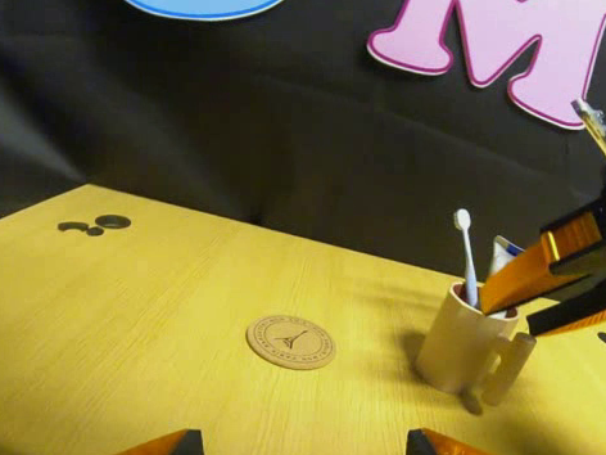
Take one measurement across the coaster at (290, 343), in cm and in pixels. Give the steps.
Real span: about 8.7 cm
Edge pixels: (247, 328), (333, 357)
Span in the image = sqrt((333 - 247)^2 + (357 - 328)^2) = 91 px
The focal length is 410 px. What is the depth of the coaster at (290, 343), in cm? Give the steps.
Depth = focal length * real span / span in the image = 410 * 8.7 / 91 = 39.2 cm
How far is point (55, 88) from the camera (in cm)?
50.3
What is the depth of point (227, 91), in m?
0.527
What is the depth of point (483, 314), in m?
0.324
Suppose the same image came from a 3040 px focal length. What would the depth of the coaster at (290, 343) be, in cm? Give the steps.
Depth = focal length * real span / span in the image = 3040 * 8.7 / 91 = 290.6 cm
